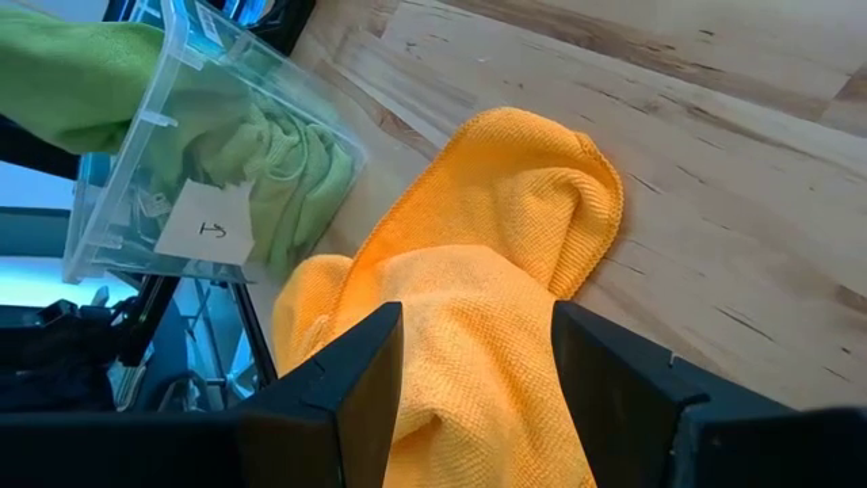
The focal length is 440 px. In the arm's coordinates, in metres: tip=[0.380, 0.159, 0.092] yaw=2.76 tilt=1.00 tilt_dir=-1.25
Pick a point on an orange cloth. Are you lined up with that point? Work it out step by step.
Orange cloth: at (485, 246)
Where the gripper would land if lowered straight down: (644, 350)
Offset right in the image ≈ -0.072 m
Offset up in the image ≈ 0.059 m
Image right, in the arm's axes = (cos(yaw), sin(yaw)) = (cos(2.76), sin(2.76)) = (-0.928, 0.372)
Image up, in the arm's axes = (-sin(yaw), cos(yaw)) = (-0.372, -0.928)
Move = offset right × image right + offset up × image up = -0.072 × (-0.928, 0.372) + 0.059 × (-0.372, -0.928) = (0.045, -0.082) m
New position = tip + move = (0.380, 0.159) + (0.045, -0.082) = (0.425, 0.077) m
Distance to move = √(0.045² + (-0.082)²) = 0.094 m
Lined up (within 0.02 m)? 0.094 ≥ 0.02, so no
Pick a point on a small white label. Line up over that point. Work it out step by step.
Small white label: at (206, 235)
Where the gripper would land if lowered straight down: (644, 350)
Offset right in the image ≈ -0.277 m
Offset up in the image ≈ 0.097 m
Image right, in the arm's axes = (cos(yaw), sin(yaw)) = (cos(2.76), sin(2.76)) = (-0.928, 0.372)
Image up, in the arm's axes = (-sin(yaw), cos(yaw)) = (-0.372, -0.928)
Move = offset right × image right + offset up × image up = -0.277 × (-0.928, 0.372) + 0.097 × (-0.372, -0.928) = (0.221, -0.193) m
New position = tip + move = (0.380, 0.159) + (0.221, -0.193) = (0.601, -0.034) m
Distance to move = √(0.221² + (-0.193)²) = 0.293 m
Lined up to begin with (within 0.02 m)? 0.293 ≥ 0.02, so no
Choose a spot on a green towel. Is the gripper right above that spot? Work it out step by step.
Green towel: at (76, 65)
Where the gripper would land if lowered straight down: (644, 350)
Offset right in the image ≈ -0.263 m
Offset up in the image ≈ 0.184 m
Image right, in the arm's axes = (cos(yaw), sin(yaw)) = (cos(2.76), sin(2.76)) = (-0.928, 0.372)
Image up, in the arm's axes = (-sin(yaw), cos(yaw)) = (-0.372, -0.928)
Move = offset right × image right + offset up × image up = -0.263 × (-0.928, 0.372) + 0.184 × (-0.372, -0.928) = (0.176, -0.269) m
New position = tip + move = (0.380, 0.159) + (0.176, -0.269) = (0.556, -0.110) m
Distance to move = √(0.176² + (-0.269)²) = 0.321 m
Lined up (within 0.02 m)? 0.321 ≥ 0.02, so no
